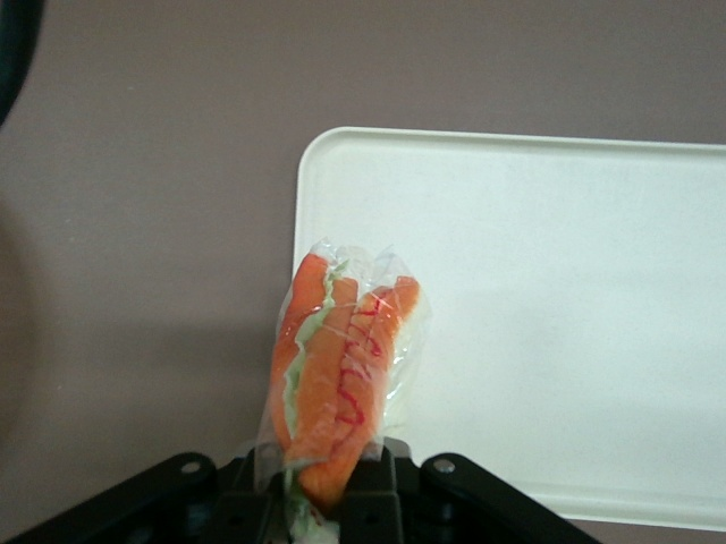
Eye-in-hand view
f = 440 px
Input: does the camera sit more than 20 centimeters from the sandwich near 342,370
(yes/no)
Output: No.
Input: Tell me the distance between the spot at pixel 161,465 and the tray near 568,283. Use centimetres. Digits only.
Output: 28.6
Input: Estimate how far from the lens the spot at pixel 388,244 is. Use centimetres. Digits only.
Output: 31.7
Input: Need to know the nearer one: the spot at pixel 479,478 or the spot at pixel 695,252.
Output: spot at pixel 479,478
Input: Estimate how far the sandwich near 342,370 lies from the spot at pixel 695,252 in the physical scene. Use centimetres. Digits only.
Output: 30.6
